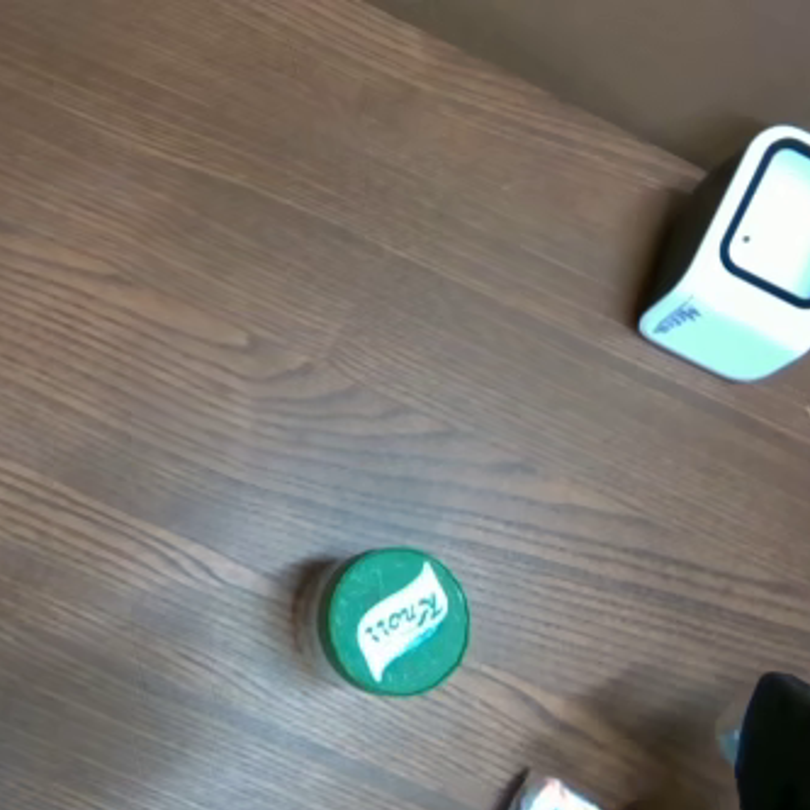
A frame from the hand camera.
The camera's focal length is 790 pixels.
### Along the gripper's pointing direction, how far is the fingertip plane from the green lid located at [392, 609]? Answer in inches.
It's 8.2in.

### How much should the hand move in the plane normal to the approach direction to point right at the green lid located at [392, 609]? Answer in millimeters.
The gripper should go 46mm to the right and 148mm down.

